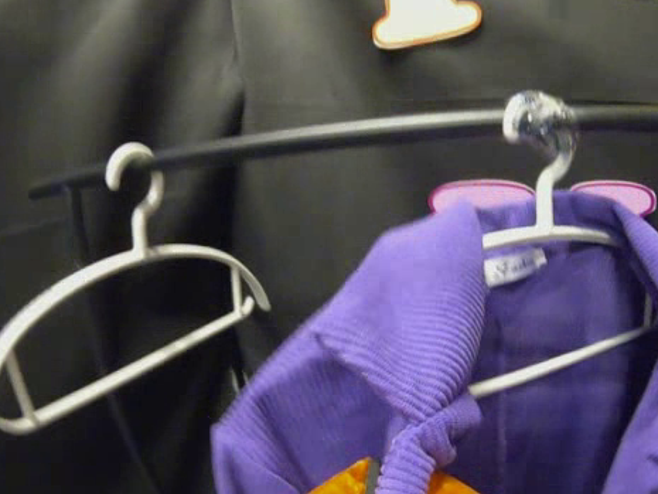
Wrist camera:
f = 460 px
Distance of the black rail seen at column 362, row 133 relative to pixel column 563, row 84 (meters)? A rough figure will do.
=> 0.42
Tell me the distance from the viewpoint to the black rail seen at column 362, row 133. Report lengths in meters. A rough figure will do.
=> 0.27
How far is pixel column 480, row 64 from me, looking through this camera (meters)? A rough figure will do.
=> 0.56
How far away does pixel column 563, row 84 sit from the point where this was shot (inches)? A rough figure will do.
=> 20
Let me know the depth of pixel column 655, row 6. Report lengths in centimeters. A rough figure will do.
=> 43
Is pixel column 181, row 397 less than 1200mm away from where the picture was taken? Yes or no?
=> Yes.
